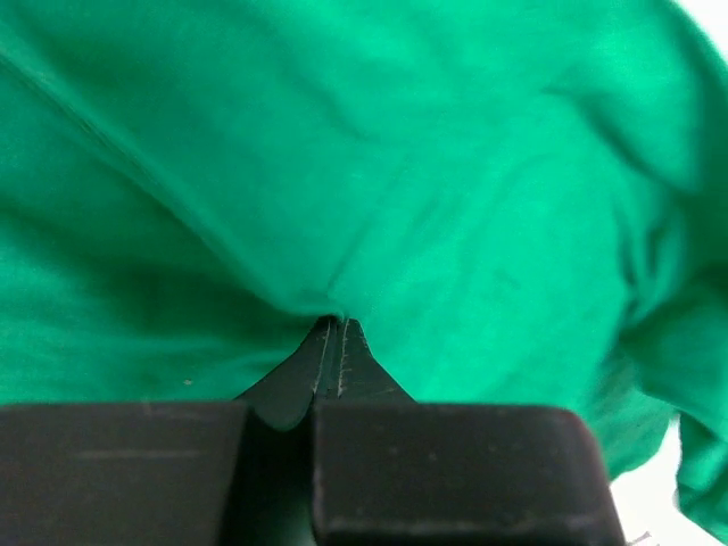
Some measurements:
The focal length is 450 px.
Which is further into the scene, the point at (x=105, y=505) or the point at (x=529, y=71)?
point at (x=529, y=71)
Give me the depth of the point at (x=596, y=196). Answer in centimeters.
19.1
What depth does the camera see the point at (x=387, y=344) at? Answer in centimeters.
17.9
